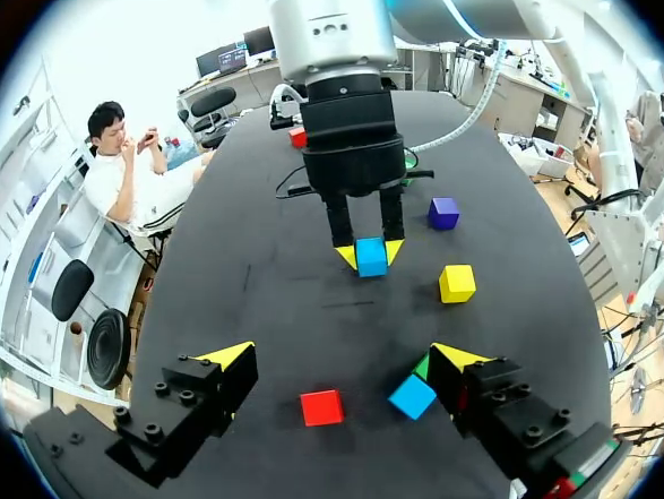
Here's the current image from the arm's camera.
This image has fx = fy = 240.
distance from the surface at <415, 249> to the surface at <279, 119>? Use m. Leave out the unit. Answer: 0.211
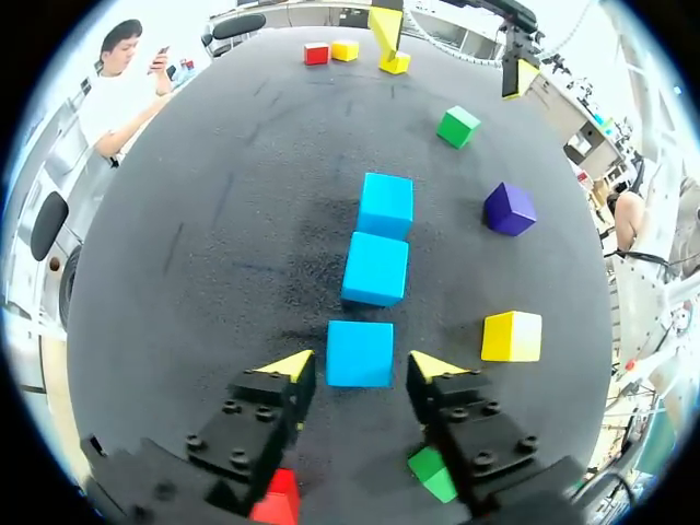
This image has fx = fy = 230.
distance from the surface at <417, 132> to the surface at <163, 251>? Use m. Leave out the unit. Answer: 0.248
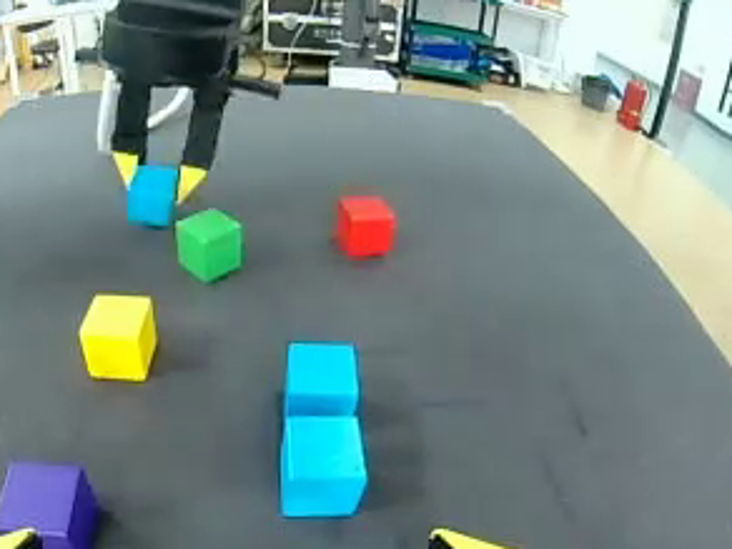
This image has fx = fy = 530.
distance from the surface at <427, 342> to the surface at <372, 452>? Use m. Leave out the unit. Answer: 0.086
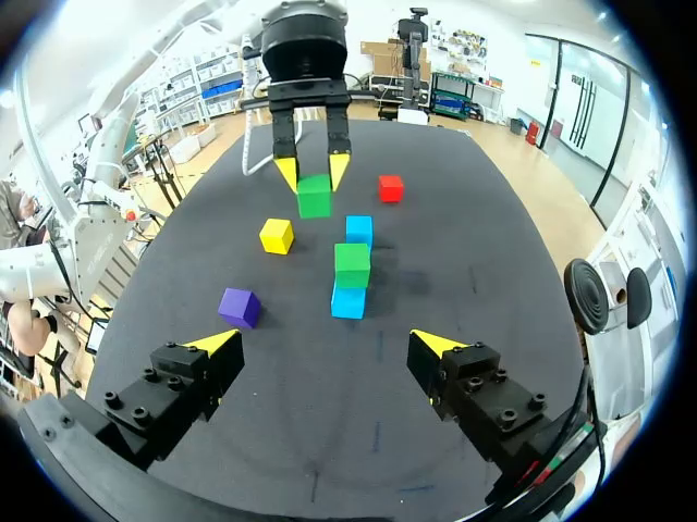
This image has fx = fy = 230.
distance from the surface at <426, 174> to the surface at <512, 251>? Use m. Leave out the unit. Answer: 0.210
